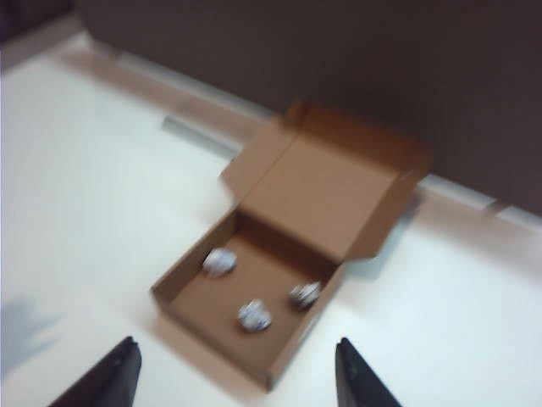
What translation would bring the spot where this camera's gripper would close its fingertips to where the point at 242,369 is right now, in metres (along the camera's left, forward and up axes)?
(0.034, 0.409, -0.181)

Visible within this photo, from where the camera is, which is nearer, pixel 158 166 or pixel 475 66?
pixel 475 66

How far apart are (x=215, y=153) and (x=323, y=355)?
0.459m

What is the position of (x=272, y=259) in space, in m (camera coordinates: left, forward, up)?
(0.006, 0.631, -0.093)

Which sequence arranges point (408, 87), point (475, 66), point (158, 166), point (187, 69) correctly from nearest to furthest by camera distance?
point (475, 66)
point (408, 87)
point (158, 166)
point (187, 69)

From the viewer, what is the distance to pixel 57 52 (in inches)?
44.10

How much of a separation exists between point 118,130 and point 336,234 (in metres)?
0.570

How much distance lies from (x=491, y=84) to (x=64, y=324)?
69.5 centimetres

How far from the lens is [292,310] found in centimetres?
56.9

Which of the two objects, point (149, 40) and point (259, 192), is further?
point (149, 40)

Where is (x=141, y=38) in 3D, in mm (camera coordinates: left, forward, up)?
(327, 945, 399)

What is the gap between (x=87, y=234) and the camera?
0.675 meters

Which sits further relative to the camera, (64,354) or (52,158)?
(52,158)

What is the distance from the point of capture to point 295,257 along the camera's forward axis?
61.7cm

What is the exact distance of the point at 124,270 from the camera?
0.625 metres

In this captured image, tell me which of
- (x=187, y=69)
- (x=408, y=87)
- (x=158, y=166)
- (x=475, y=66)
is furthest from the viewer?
(x=187, y=69)

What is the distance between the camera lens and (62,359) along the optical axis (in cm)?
53.1

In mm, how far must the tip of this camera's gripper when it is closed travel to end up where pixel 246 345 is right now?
471

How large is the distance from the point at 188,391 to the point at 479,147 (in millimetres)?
556

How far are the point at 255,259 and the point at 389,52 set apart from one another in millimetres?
385

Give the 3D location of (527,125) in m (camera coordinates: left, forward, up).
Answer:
(-0.353, 0.542, 0.107)

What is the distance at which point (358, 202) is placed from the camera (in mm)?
609

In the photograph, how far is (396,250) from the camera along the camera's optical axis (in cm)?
63.7

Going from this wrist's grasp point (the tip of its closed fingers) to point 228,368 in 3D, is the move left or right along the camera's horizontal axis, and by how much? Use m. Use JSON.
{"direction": "left", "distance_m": 0.055}

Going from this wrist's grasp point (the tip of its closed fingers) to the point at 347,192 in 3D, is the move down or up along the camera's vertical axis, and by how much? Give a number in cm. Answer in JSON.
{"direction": "up", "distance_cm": 5.4}

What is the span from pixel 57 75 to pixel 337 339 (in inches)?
38.78

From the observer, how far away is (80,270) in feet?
2.057
